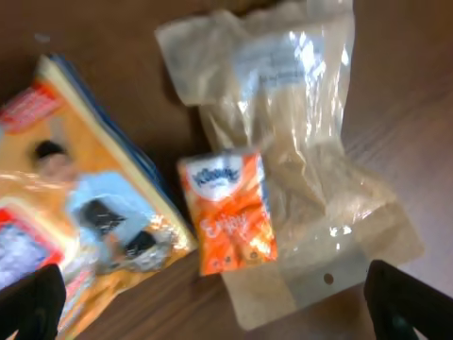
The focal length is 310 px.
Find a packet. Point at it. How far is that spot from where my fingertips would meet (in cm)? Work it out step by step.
Where the fingertips would meet: pixel (213, 279), depth ≈ 9.5 cm
Packet: pixel (221, 178), depth ≈ 18.6 cm
Forward = object depth - fingertip depth = 18.6 - 9.5 = 9.1 cm
Right of the fingertips ≈ 0.4 cm
Down from the fingertips ≈ -2.9 cm
Straight-line distance = √(forward² + right² + down²) = √(9.1² + 0.4² + (-2.9)²) = 9.6 cm
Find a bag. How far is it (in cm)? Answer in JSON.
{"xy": [259, 66], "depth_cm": 19.7}
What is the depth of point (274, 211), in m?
0.221
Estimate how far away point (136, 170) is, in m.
0.178
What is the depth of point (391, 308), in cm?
8.2
